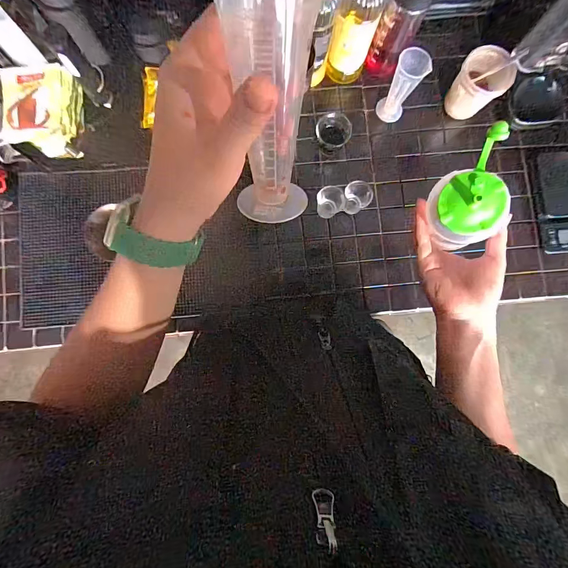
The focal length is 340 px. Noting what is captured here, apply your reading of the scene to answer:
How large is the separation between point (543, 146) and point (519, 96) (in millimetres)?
108

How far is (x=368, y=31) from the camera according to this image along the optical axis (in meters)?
0.59

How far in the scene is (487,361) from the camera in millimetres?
352

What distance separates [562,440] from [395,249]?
1603mm

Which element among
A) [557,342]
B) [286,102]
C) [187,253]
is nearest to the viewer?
[286,102]

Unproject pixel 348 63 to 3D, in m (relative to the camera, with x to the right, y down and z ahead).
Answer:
(0.124, -0.427, 0.652)

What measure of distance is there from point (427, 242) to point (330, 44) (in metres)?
0.45

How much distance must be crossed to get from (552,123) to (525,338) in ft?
3.90

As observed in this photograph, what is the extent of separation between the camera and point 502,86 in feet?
2.01

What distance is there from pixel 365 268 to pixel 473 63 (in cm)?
40.0

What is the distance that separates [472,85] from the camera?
60.5 cm

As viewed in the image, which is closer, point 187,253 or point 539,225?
point 187,253

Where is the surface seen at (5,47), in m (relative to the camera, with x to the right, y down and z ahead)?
(-0.425, -0.361, 0.513)

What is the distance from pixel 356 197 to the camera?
2.118 feet

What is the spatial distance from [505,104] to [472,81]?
0.13m

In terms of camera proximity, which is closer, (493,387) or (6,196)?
(493,387)

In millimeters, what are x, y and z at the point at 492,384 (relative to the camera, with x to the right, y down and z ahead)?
(218, 105, 352)

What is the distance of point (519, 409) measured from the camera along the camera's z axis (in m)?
1.58

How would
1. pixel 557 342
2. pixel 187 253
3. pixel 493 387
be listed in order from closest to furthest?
pixel 187 253 → pixel 493 387 → pixel 557 342

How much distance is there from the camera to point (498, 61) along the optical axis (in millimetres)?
586

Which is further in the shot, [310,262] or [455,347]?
[310,262]

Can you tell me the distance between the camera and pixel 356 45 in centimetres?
61.3

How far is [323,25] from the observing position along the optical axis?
54.3cm
